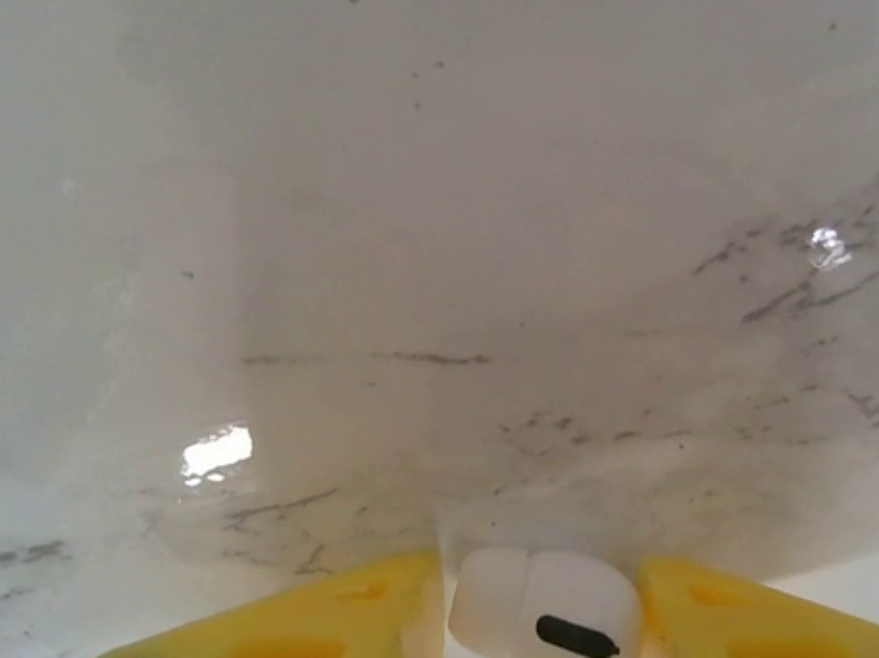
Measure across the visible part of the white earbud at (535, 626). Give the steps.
Physical size ≈ 1.9 cm
Edge pixels: (476, 652), (632, 585)
Size in pixels = √((632 - 476)² + (652 - 585)²) = 170 px
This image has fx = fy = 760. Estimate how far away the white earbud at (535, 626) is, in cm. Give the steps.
Distance from the camera = focal length × physical size / size in pixels = 760 × 1.9 / 170 = 8.5 cm
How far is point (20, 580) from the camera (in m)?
0.088
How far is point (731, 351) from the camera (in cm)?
8.1
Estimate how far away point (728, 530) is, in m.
0.092
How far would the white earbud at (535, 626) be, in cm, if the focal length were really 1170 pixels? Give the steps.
Distance from the camera = focal length × physical size / size in pixels = 1170 × 1.9 / 170 = 13.1 cm
